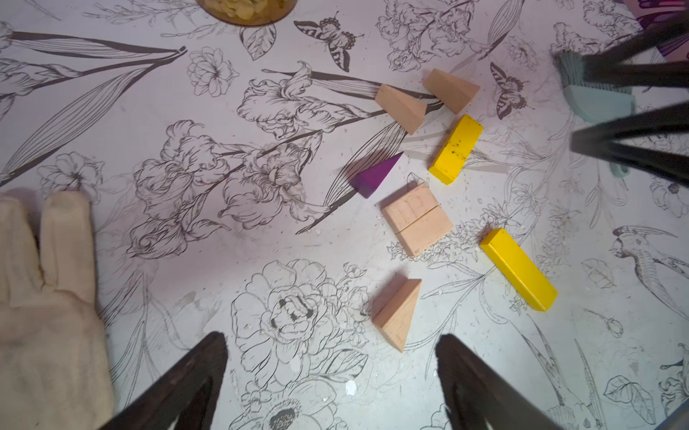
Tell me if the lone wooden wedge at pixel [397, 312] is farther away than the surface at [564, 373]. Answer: no
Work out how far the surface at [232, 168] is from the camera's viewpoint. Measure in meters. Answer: 0.263 m
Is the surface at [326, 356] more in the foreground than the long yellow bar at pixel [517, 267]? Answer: yes
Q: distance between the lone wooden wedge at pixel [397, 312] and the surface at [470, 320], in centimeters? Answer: 10.2 cm
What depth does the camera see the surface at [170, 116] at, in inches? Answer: 10.5 in
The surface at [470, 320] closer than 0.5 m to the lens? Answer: yes
